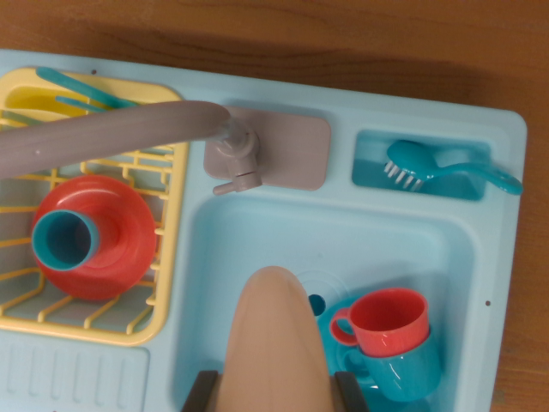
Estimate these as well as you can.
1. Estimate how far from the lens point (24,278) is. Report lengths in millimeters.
416
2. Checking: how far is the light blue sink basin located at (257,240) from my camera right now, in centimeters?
43.2
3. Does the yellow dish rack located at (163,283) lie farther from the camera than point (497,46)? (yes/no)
No
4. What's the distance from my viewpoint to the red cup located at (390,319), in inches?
16.1
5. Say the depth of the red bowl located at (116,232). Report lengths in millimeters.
416
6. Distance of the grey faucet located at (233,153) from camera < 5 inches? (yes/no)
No
